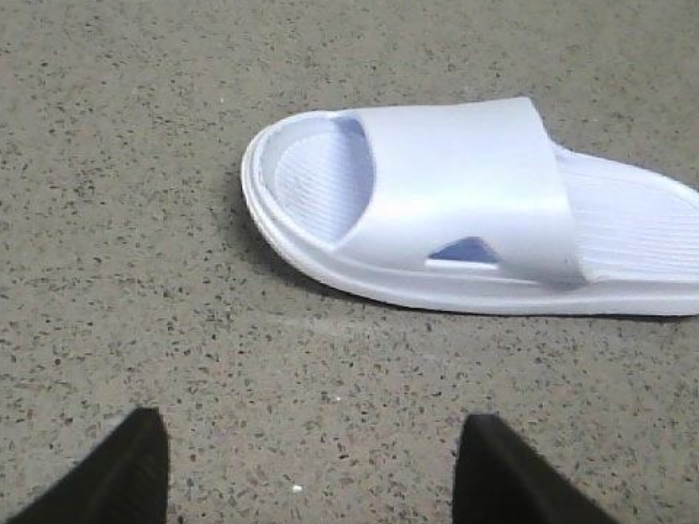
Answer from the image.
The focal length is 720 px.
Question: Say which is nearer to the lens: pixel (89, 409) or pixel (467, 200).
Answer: Pixel (89, 409)

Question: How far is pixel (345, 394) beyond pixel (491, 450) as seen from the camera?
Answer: Around 167 mm

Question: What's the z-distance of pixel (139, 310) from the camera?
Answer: Around 262 mm

